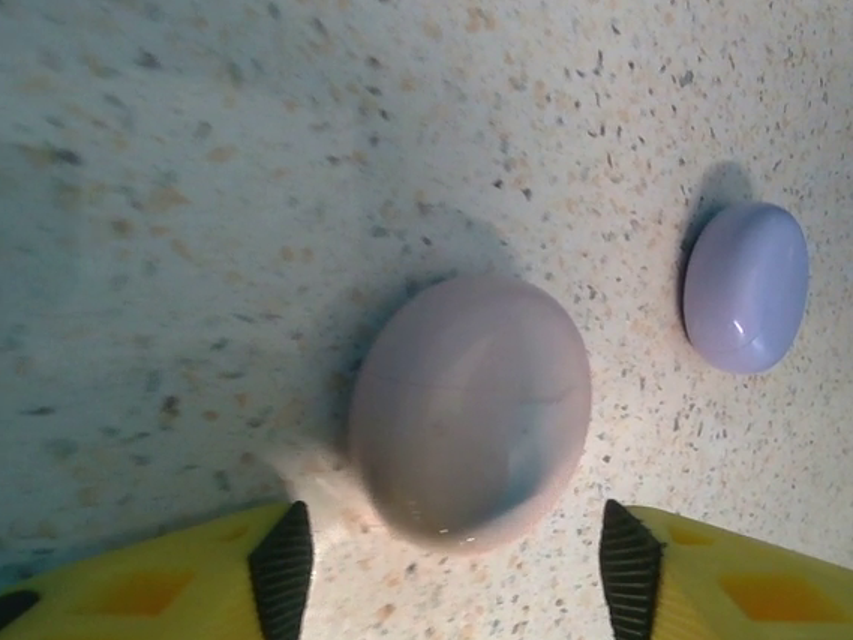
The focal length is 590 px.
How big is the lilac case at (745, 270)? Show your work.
Physical span ≈ 4.8 cm
Opposite edges: (745, 203), (745, 373)
Span in the image = 373 - 203 = 170 px
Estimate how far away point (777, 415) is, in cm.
22.3
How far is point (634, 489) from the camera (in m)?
0.16
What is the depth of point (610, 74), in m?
0.13
